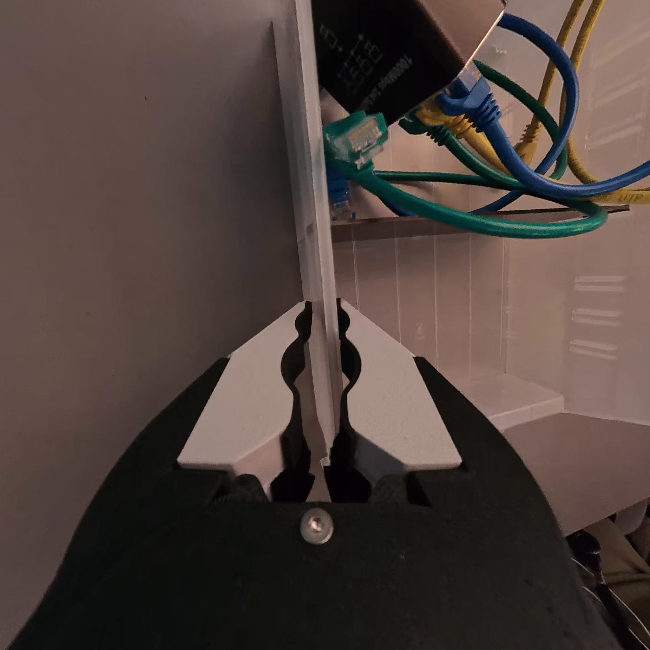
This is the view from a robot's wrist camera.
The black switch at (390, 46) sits 0.11 meters from the camera.
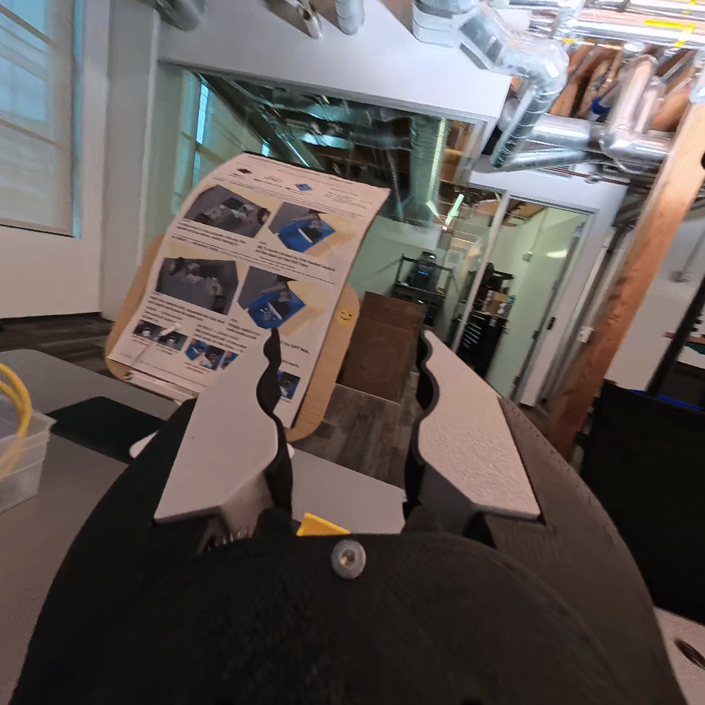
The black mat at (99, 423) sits 0.50 meters from the camera.
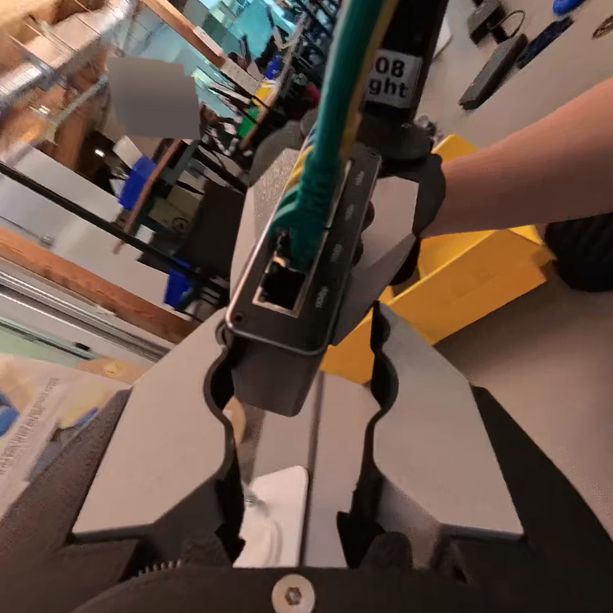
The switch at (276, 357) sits 0.10 meters from the camera.
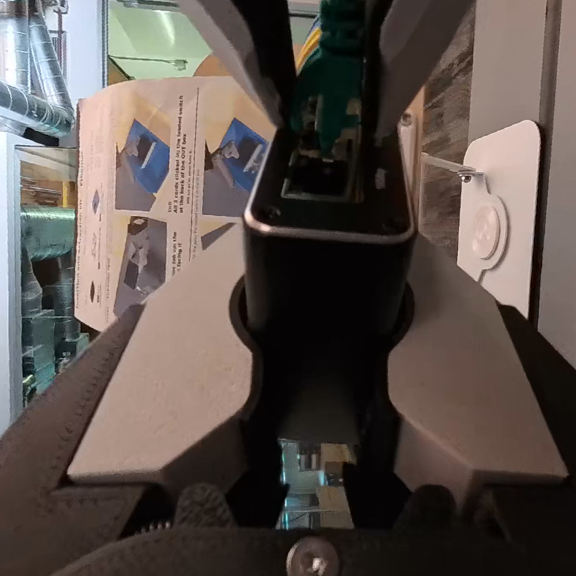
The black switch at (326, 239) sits 0.07 meters from the camera.
